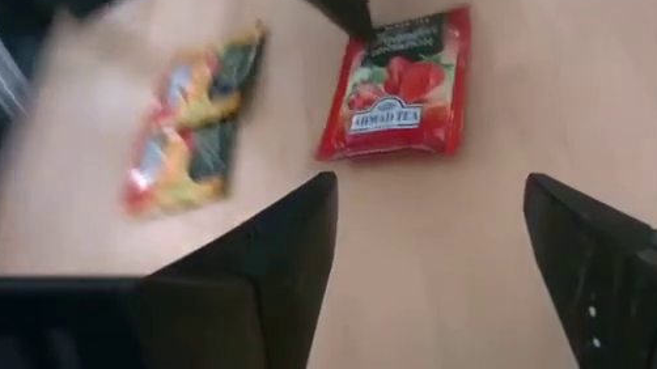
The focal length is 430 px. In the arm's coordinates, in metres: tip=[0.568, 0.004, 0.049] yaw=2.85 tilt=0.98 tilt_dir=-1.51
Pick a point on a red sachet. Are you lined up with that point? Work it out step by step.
Red sachet: at (398, 100)
Spot straight below the gripper: (487, 249)
Error right in the image ≈ -0.027 m
Error up in the image ≈ 0.064 m
Image right, in the arm's axes = (cos(yaw), sin(yaw)) = (cos(2.85), sin(2.85)) = (-0.958, 0.287)
Image up, in the arm's axes = (-sin(yaw), cos(yaw)) = (-0.287, -0.958)
Move = error right × image right + error up × image up = -0.027 × (-0.958, 0.287) + 0.064 × (-0.287, -0.958) = (0.007, -0.069) m
New position = tip + move = (0.568, 0.004) + (0.007, -0.069) = (0.575, -0.065) m
Distance to move = √(0.007² + (-0.069)²) = 0.069 m
Lined up (within 0.02 m)? 0.069 ≥ 0.02, so no
